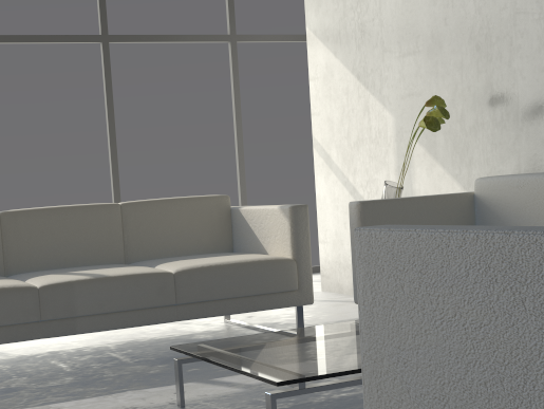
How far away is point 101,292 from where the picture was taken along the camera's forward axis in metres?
3.65

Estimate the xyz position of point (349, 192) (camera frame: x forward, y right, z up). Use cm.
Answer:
(556, 45, 6)

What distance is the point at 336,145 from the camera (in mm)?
5653

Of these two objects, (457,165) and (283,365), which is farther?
(457,165)

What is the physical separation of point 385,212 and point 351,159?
1.52 meters

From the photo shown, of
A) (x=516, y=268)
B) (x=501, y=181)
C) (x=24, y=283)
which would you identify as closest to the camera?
(x=516, y=268)

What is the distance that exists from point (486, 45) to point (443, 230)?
306 centimetres

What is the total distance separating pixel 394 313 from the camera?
173cm

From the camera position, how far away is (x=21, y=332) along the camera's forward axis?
3510mm

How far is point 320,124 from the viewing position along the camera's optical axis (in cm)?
580

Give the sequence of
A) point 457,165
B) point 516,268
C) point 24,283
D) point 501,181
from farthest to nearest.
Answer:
point 457,165 > point 501,181 > point 24,283 > point 516,268

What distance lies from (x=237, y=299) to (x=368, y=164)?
1.70 meters

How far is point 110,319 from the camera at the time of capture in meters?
3.68

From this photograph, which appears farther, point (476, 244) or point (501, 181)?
point (501, 181)

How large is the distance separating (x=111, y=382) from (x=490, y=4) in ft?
8.03

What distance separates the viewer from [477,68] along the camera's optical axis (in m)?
4.53

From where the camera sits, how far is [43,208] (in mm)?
4160

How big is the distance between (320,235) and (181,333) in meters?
1.63

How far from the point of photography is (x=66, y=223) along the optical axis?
4.19 m

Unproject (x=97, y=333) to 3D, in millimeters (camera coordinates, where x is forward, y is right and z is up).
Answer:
(4646, -879, -650)

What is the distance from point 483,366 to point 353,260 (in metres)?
2.51

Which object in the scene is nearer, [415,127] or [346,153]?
[415,127]

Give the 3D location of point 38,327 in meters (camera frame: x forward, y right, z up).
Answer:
(3.54, -0.90, -0.47)
